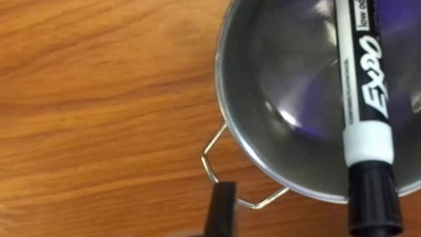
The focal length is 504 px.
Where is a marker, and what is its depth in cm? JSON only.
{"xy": [359, 54], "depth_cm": 17.6}
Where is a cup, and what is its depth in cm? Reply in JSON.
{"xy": [246, 60], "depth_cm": 22.2}
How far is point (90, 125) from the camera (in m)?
0.262
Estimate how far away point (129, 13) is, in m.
0.245
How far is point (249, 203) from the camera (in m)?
0.265
